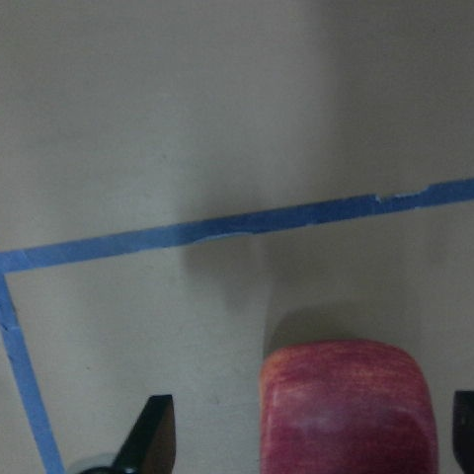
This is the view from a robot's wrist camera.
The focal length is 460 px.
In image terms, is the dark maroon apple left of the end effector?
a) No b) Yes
a
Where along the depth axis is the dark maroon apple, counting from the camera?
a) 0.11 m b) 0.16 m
b
